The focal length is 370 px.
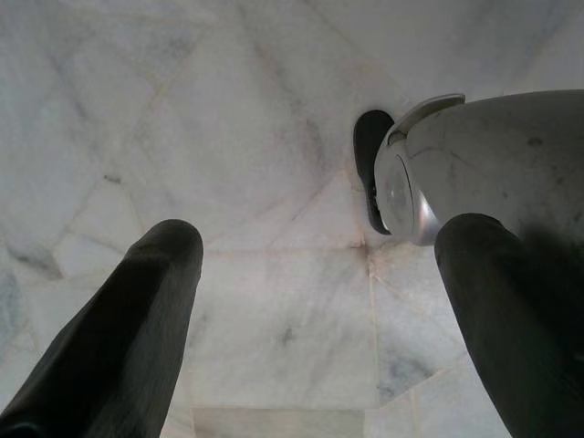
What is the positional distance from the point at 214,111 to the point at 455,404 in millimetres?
628

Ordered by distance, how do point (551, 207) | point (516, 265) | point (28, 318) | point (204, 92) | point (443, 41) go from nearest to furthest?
1. point (516, 265)
2. point (551, 207)
3. point (443, 41)
4. point (204, 92)
5. point (28, 318)

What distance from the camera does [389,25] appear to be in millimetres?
520

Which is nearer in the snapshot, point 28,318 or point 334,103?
point 334,103

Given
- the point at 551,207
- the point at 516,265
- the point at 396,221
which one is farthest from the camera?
the point at 396,221

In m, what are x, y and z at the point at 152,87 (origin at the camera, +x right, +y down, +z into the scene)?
(-0.219, -0.204, 0.574)

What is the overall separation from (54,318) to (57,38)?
484 millimetres

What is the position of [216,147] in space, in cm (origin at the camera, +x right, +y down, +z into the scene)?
(-12.2, -11.2, 58.6)

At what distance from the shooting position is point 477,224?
90mm

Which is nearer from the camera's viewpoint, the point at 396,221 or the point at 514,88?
the point at 396,221

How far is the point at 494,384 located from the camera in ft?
0.24

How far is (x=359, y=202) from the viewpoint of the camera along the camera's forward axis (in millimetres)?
581

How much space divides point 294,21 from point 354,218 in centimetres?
30.4

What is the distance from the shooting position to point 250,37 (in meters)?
0.54

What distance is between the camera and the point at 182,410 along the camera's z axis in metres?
0.70

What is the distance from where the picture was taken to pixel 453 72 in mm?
525

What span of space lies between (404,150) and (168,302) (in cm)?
22.1

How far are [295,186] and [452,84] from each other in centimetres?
27.1

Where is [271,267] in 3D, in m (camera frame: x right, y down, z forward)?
(-0.038, 0.082, 0.620)

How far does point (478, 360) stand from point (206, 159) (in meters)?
0.56

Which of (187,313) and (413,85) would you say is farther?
(413,85)

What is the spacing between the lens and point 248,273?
2.055ft

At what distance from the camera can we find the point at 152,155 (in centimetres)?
59.8
